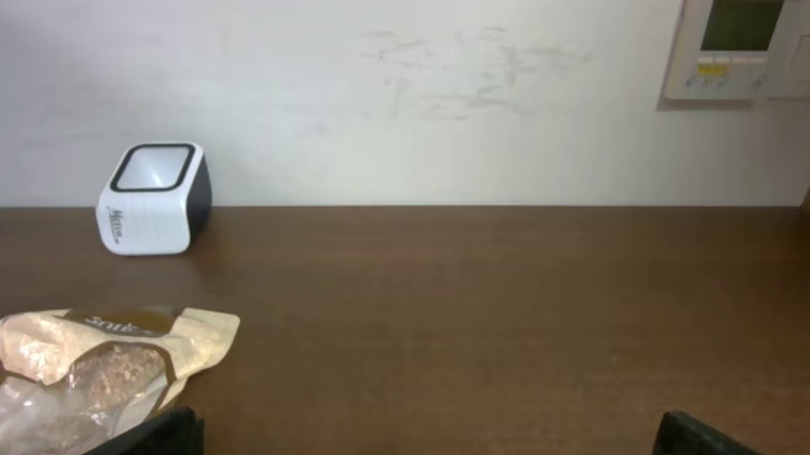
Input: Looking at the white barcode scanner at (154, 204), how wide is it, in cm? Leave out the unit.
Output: 11.6
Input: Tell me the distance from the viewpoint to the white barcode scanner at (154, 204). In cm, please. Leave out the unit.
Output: 48.0
